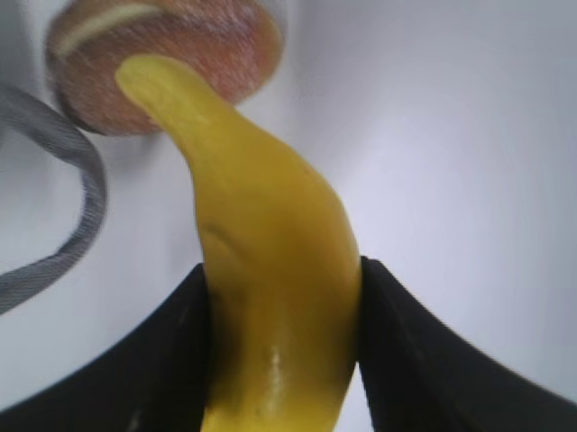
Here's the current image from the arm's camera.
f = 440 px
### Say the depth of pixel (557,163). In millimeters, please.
218

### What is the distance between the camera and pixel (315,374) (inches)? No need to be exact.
4

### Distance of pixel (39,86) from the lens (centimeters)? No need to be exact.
26

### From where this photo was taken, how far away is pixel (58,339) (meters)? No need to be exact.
0.32

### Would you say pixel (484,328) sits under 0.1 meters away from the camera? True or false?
false

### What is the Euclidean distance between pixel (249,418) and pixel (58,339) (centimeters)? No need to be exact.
29

